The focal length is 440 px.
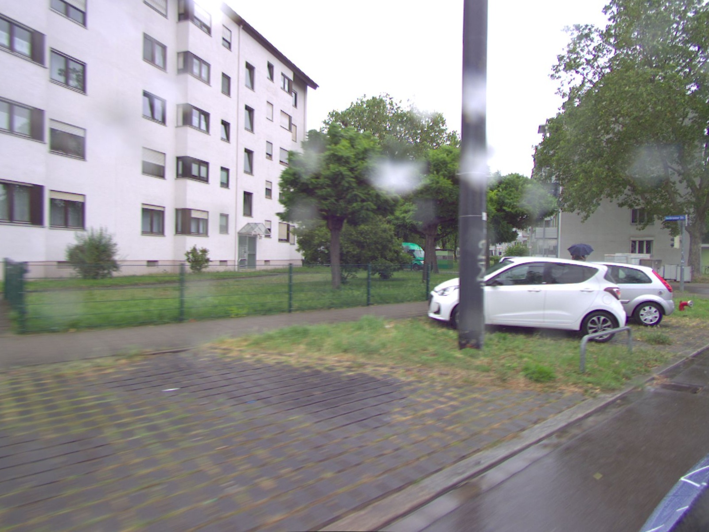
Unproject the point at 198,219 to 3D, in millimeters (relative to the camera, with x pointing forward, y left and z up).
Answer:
(24565, 8844, 2552)

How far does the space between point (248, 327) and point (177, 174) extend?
18.6m

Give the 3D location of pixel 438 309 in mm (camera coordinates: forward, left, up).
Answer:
(9054, -1715, -855)

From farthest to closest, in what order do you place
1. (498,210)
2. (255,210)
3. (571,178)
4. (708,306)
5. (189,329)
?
1. (571,178)
2. (255,210)
3. (498,210)
4. (708,306)
5. (189,329)

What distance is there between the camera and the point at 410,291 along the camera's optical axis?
14.1 metres

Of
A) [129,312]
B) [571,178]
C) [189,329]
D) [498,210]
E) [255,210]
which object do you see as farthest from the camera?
[571,178]

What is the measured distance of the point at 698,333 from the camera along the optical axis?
9.34 m

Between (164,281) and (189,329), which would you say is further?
(164,281)

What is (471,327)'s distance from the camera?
684cm

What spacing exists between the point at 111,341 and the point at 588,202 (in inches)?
1382

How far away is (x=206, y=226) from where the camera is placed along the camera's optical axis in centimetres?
2524

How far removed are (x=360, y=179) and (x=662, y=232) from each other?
37.6 m

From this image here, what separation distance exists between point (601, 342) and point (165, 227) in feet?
69.5

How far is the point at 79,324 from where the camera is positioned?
744 centimetres

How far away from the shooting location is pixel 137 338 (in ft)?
21.7

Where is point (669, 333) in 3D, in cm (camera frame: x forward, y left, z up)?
(846, -591, -122)

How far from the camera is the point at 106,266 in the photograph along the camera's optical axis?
1684 cm

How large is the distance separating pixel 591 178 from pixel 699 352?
2550cm

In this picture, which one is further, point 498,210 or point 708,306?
point 498,210

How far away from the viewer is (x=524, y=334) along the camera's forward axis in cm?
848

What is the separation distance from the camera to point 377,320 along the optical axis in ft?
26.7

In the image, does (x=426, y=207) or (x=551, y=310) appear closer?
(x=551, y=310)

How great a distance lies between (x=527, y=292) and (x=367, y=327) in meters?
3.32
